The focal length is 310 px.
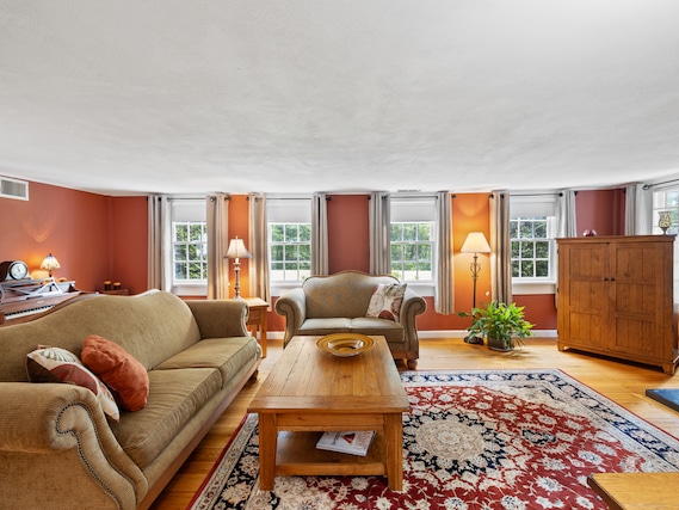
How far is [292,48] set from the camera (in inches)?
53.3

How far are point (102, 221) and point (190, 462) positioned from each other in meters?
4.40

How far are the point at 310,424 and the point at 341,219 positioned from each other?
3466 mm

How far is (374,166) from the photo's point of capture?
10.7ft

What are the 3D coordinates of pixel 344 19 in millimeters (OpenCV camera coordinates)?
(20, -896, 1189)

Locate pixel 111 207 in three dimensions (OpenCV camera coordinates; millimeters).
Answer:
(-3653, -769, 5056)

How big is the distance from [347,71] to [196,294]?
4.43 metres

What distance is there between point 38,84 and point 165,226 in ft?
11.4

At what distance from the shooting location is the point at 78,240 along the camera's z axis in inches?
179

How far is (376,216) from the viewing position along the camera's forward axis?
470 cm

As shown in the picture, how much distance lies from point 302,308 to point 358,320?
2.33ft

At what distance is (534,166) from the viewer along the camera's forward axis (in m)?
3.35

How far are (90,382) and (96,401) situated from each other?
0.22 metres

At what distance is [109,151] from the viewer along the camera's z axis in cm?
275

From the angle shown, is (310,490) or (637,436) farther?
(637,436)

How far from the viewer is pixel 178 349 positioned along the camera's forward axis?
2737 millimetres

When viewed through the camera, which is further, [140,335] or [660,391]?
[140,335]

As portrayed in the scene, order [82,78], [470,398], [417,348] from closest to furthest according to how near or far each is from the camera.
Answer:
[82,78], [470,398], [417,348]

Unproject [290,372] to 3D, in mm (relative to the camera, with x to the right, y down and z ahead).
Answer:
(-342, 824, 2207)

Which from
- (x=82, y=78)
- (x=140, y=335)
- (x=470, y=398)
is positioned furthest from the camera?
(x=470, y=398)

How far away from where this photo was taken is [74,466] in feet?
4.24

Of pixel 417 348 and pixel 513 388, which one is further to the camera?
pixel 417 348

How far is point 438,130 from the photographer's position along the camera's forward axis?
90.7 inches
